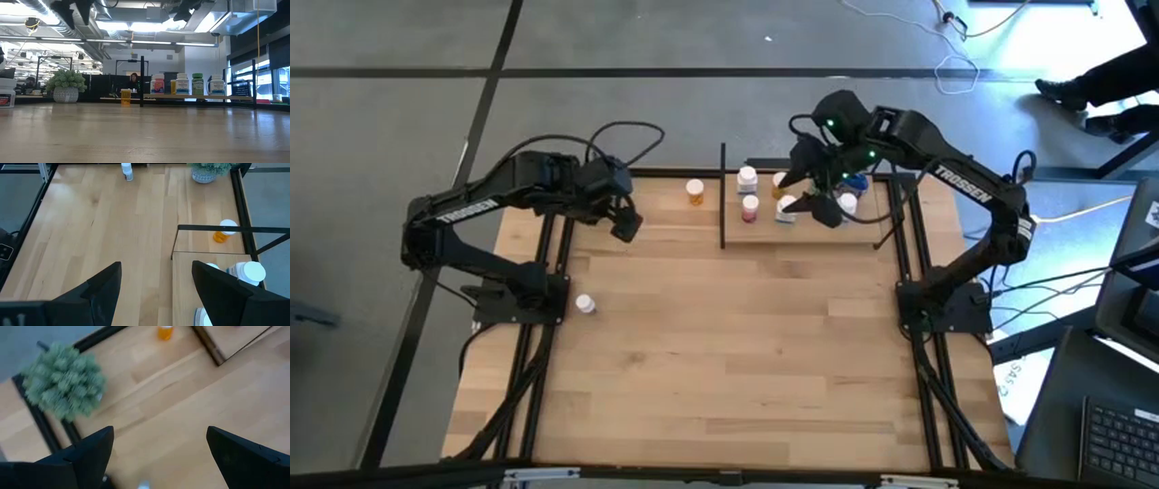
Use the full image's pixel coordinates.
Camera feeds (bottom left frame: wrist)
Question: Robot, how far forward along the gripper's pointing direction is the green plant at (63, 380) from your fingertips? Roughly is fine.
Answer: 15 centimetres

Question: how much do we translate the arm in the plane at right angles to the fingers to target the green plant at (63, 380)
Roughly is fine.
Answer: 15 centimetres left / 2 centimetres up

